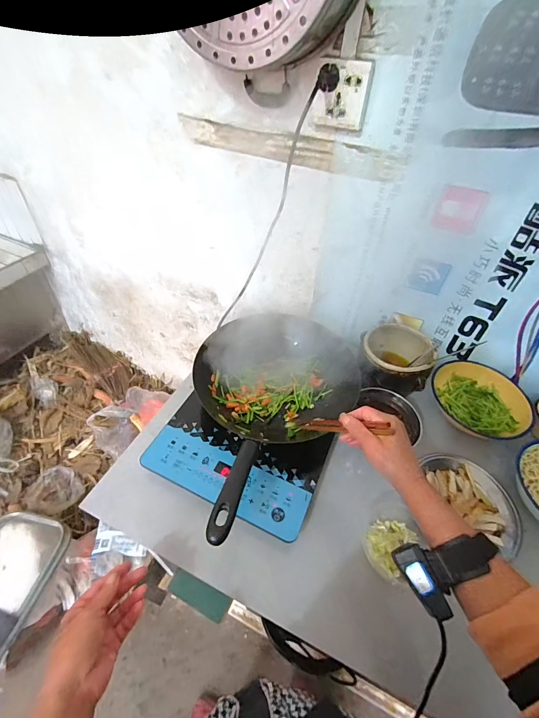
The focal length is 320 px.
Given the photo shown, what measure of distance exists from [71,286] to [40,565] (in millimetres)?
933

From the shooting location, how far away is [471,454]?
63.6 centimetres

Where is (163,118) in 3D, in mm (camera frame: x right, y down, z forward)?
(-225, -510, 681)

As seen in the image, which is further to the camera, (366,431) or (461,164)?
(461,164)

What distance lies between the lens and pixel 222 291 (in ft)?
3.060

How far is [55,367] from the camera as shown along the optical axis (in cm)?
140.2

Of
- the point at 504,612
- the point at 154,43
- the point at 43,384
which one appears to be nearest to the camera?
the point at 504,612

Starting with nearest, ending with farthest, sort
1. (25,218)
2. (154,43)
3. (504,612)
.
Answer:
(504,612), (154,43), (25,218)

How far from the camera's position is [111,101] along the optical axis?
2.313 ft

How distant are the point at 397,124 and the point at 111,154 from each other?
0.680m

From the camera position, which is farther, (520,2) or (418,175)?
(418,175)

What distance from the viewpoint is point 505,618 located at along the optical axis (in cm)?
30.4

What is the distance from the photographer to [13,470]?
1.230m

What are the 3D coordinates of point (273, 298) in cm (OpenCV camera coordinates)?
(1.2, -16.3, 86.4)

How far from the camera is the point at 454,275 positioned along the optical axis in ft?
2.047

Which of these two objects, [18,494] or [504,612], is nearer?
[504,612]

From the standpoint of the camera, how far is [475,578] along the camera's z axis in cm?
32.6

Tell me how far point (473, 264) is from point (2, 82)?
1166 mm

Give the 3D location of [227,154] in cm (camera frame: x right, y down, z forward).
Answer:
(-8.6, -42.2, 66.1)

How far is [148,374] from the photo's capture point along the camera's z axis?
1.436m

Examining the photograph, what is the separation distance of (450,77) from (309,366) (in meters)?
0.498

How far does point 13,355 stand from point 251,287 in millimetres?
1115

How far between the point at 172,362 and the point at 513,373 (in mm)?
1098
